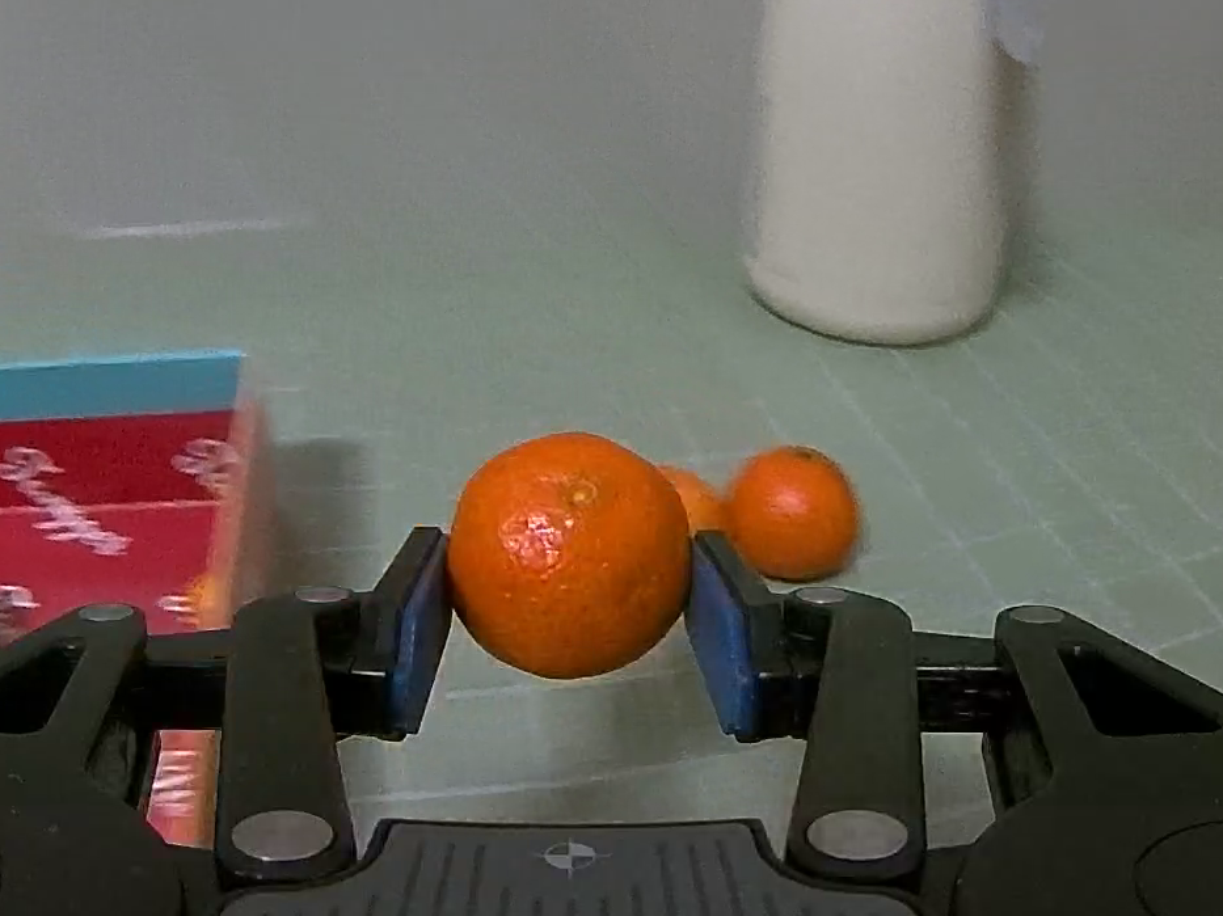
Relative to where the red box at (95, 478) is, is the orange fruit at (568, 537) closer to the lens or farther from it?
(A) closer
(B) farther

(A) closer

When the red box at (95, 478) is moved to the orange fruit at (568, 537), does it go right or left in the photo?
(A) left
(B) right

(B) right

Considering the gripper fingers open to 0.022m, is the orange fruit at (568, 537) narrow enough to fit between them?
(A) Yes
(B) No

(B) No

